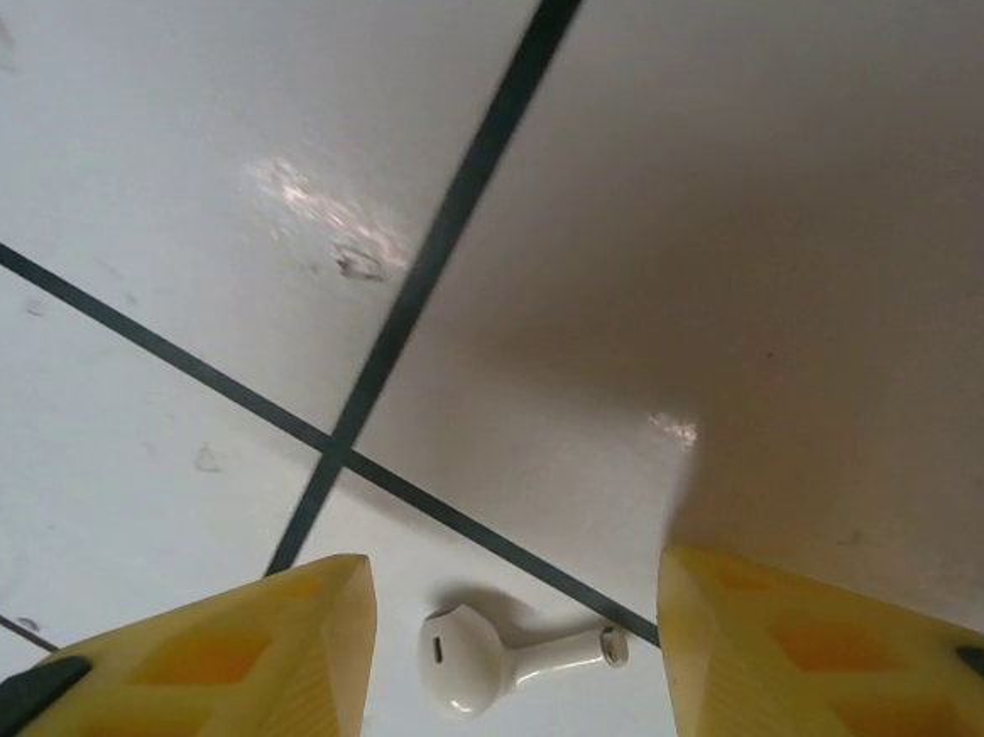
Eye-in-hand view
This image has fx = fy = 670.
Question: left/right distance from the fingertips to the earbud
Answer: Left 7 mm

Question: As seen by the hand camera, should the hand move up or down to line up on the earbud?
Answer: Down

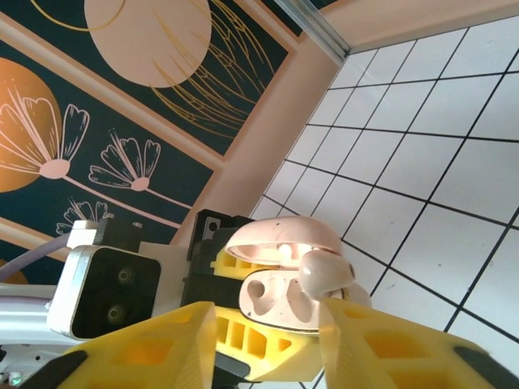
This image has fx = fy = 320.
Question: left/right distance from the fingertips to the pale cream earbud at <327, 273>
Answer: Right 20 mm

